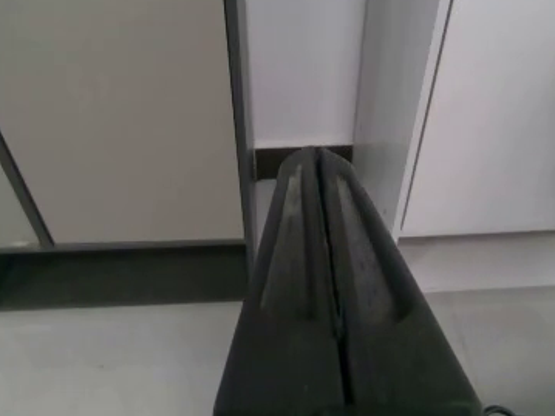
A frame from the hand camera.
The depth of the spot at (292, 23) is 68 cm.
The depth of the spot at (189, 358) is 64 cm.
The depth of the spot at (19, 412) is 60 cm.
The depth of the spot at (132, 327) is 67 cm.
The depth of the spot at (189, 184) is 53 cm.
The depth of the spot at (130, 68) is 43 cm.
